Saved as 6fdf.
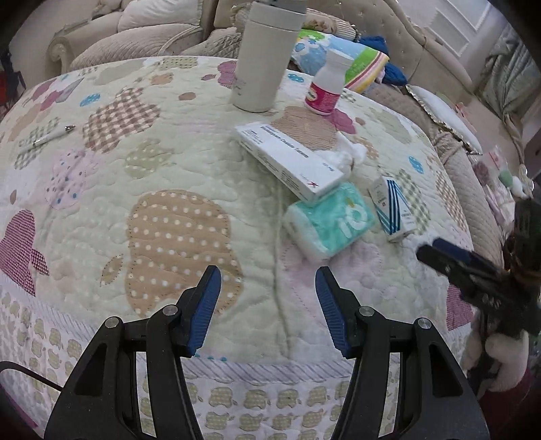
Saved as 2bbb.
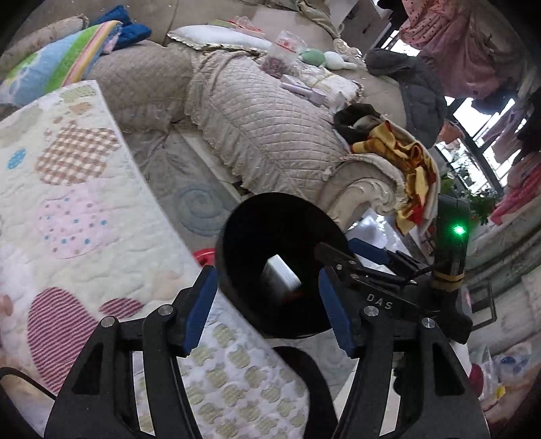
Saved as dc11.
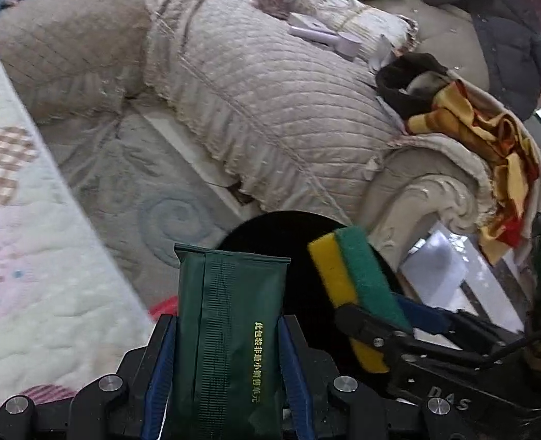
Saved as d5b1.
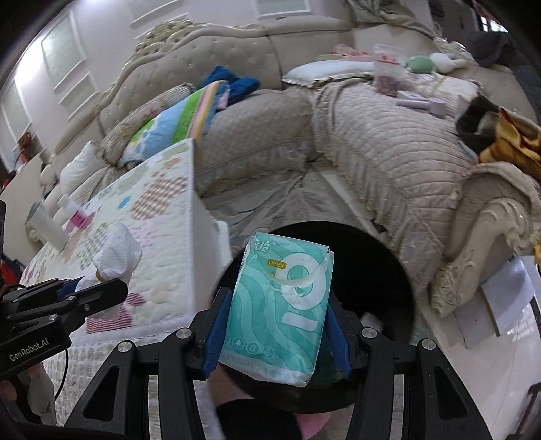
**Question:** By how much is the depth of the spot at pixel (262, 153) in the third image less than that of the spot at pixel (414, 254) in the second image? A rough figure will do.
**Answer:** 0.60 metres

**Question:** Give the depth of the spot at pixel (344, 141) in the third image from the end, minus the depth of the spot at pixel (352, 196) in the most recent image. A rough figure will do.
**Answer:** -0.19 metres

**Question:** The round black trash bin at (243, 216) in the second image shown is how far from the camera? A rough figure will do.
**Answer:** 0.27 metres

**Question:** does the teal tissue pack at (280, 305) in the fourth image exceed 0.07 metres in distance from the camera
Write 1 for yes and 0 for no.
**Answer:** 1

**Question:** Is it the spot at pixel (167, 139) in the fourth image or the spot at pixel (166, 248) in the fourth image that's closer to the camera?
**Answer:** the spot at pixel (166, 248) in the fourth image

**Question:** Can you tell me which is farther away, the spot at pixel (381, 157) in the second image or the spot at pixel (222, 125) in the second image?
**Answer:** the spot at pixel (222, 125) in the second image

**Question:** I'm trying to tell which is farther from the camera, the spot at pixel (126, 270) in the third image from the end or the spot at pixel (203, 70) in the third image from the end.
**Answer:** the spot at pixel (203, 70) in the third image from the end

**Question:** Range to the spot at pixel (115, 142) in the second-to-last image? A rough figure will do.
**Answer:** 0.89 metres

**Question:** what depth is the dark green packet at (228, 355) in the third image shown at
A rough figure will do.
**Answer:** 0.11 metres

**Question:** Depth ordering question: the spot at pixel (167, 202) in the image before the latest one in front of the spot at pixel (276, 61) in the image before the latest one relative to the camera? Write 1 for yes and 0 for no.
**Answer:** 0

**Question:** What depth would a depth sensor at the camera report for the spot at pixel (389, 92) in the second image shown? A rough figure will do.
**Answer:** 0.87 metres

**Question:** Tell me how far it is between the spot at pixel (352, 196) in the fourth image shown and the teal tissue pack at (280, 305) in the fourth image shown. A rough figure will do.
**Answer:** 0.92 metres

